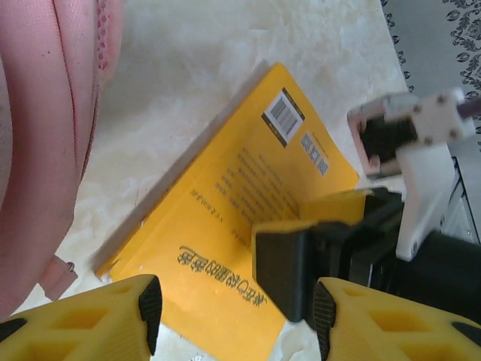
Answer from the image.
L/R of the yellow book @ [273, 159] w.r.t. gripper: right
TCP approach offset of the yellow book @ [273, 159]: 6.1 inches
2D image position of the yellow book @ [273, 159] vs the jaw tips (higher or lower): higher
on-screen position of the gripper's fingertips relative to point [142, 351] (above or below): above
